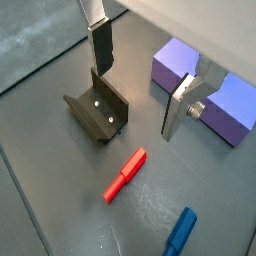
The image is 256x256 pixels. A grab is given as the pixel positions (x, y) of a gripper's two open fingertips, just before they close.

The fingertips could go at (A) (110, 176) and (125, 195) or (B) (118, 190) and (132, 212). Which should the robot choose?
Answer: A

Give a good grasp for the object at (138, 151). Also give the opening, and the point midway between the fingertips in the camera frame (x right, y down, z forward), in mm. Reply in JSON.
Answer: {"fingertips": [[117, 166], [133, 187]], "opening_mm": 43, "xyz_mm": [1, 70, 297]}

